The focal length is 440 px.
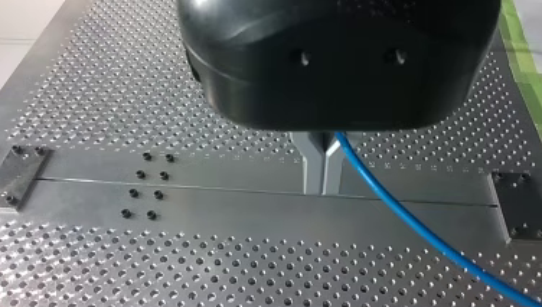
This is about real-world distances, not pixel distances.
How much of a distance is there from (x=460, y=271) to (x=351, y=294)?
0.126 m

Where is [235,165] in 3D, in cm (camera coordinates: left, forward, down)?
(4.6, 57.7, 1.5)

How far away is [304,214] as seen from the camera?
1.719 ft

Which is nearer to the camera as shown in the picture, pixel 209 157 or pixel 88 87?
pixel 209 157

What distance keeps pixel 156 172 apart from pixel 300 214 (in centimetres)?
19.6

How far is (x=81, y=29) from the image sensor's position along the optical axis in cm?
78.7

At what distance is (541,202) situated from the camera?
0.527 metres

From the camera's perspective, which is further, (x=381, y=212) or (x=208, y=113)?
(x=208, y=113)

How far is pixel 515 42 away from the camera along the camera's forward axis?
0.752 metres

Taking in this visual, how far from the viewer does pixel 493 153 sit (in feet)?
1.918

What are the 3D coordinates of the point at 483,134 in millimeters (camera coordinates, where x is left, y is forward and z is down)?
(-299, 608, -26)

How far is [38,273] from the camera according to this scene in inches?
18.92

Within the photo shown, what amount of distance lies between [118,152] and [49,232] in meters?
0.135

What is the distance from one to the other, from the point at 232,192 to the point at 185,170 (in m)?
0.073

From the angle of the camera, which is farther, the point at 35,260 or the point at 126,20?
the point at 126,20

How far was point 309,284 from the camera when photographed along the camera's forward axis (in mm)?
462

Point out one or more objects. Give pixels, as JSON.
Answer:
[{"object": "cable", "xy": [428, 232]}]

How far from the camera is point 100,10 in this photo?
32.50 inches
